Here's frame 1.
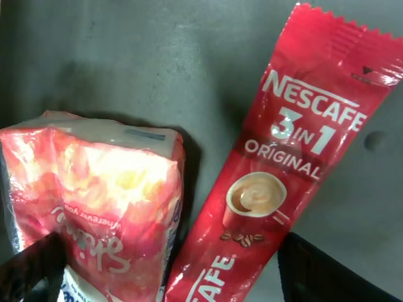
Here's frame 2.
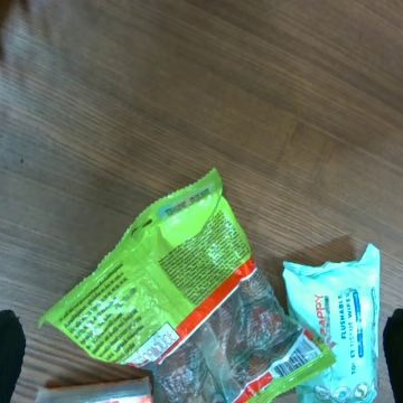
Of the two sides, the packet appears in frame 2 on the right.
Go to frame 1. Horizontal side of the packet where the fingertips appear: right
